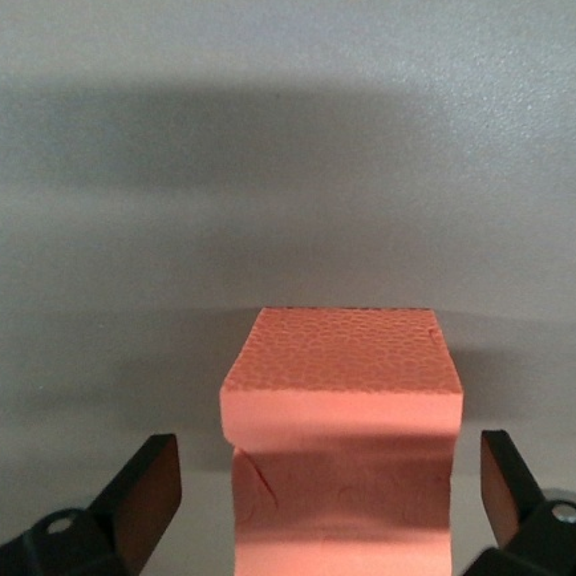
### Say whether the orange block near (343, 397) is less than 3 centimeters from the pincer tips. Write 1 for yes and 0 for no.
0

